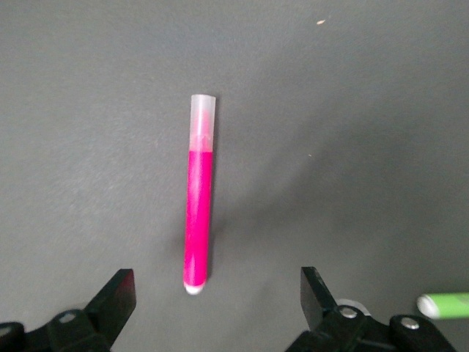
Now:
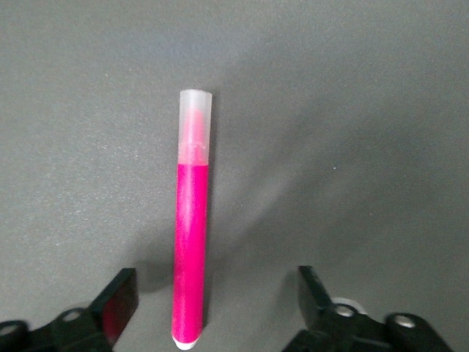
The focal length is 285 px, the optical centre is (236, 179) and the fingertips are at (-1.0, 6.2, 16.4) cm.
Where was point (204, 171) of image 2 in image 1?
[209, 156]
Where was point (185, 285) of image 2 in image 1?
[195, 242]
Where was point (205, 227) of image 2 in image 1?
[209, 199]
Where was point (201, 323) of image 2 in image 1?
[206, 273]
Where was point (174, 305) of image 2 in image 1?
[185, 260]
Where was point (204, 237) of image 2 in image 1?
[209, 207]
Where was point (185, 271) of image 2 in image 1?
[195, 231]
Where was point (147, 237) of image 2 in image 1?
[165, 207]
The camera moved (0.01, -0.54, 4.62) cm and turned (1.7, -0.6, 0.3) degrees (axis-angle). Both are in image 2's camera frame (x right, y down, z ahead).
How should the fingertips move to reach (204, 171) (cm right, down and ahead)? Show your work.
Match in image 1: (209, 156)
Lens distortion: small
Corrected for the turn = (209, 156) rotated by (-1.7, 0.6, -0.3) degrees = (212, 165)
Disparity in x = 212 - 204 = 8 px, too small to triangulate
Depth by eye ≈ 14.4 cm
Right of the camera = (x - centre x) × depth / focal length = (204 - 236) × 14.4 / 285 = -1.6 cm
Down from the camera = (y - centre y) × depth / focal length = (171 - 179) × 14.4 / 285 = -0.4 cm
Offset = (right, down, depth) - fingertips = (-1.6, -0.4, 14.4) - (-1.0, 6.2, 16.4) = (-0.6, -6.6, -2.0) cm
If I closed now, would that point be between the fingertips? no
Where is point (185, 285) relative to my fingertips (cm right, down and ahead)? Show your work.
Match in image 1: (195, 242)
Lens distortion: small
Corrected for the turn = (195, 242) rotated by (-1.7, 0.6, -0.3) degrees = (198, 251)
Disparity in y = 251 - 285 = -34 px
Pixels from centre = 251 - 179 = 72 px
Depth = (focal length × move down - pixels from centre × move ahead) / disparity = (285 × (-0.54) - 72 × 4.62) / (-34) = (-153.9 - 332.64) / (-34) = -486.54 / (-34) = 14.3 cm
Right of the camera = (x - centre x) × depth / focal length = (185 - 236) × 14.3 / 285 = -2.6 cm
Down from the camera = (y - centre y) × depth / focal length = (285 - 179) × 14.3 / 285 = 5.3 cm
Offset = (right, down, depth) - fingertips = (-2.6, 5.3, 14.3) - (-1.0, 6.2, 16.4) = (-1.6, -0.9, -2.1) cm
If I closed now, would that point be between the fingertips? maybe
